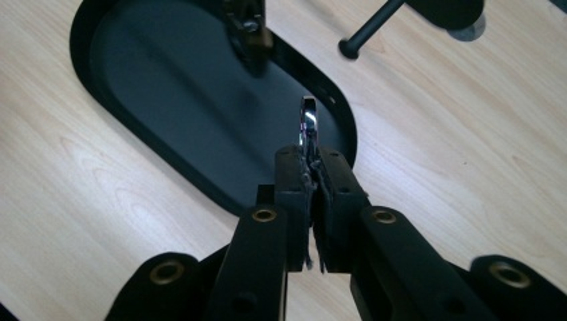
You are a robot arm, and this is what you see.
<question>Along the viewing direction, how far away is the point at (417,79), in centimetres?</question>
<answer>~30.6 centimetres</answer>
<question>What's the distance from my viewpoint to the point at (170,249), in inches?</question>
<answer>~10.8 inches</answer>
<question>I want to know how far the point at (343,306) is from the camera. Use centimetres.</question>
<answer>~27.3 centimetres</answer>
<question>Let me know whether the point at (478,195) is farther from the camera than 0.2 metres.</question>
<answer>yes</answer>
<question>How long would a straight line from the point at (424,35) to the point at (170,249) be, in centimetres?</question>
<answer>~34.3 centimetres</answer>
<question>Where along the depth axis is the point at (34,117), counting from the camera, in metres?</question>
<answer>~0.282 metres</answer>
